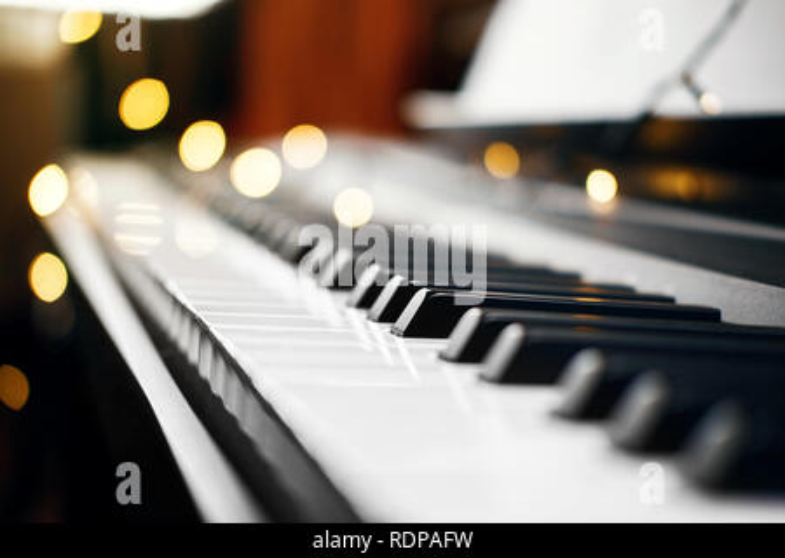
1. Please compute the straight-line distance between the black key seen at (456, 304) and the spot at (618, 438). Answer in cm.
8 centimeters
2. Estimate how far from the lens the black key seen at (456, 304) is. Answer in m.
0.33 meters
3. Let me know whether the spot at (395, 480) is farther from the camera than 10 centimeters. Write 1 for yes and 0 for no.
1
